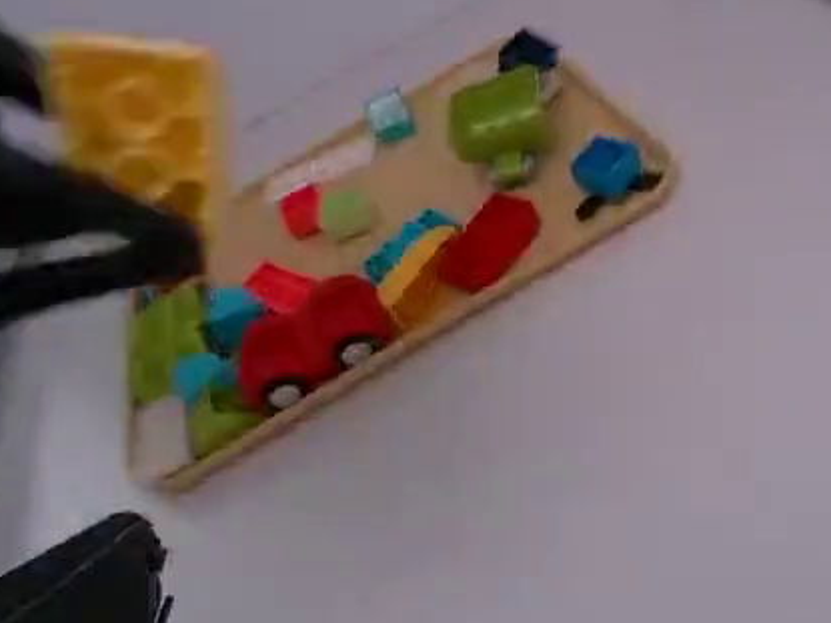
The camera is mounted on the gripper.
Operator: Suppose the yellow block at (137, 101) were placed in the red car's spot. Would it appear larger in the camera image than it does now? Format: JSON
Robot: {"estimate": "no"}
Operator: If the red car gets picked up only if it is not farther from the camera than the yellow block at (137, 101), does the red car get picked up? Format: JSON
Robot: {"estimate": "no"}
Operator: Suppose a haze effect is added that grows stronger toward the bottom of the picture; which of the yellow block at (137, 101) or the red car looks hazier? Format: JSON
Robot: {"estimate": "the red car"}
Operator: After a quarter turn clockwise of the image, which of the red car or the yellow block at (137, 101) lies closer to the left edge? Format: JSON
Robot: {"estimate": "the red car"}
